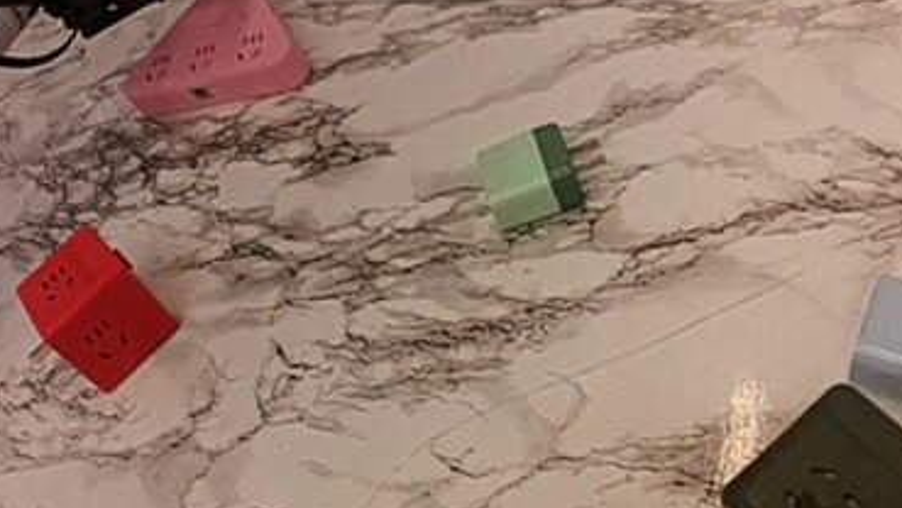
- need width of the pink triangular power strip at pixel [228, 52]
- roughly 10.6 cm
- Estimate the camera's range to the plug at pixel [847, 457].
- roughly 22.1 cm
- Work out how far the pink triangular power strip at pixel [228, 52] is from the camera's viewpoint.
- roughly 58.5 cm
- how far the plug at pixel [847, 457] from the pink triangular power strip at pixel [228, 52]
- roughly 47.4 cm
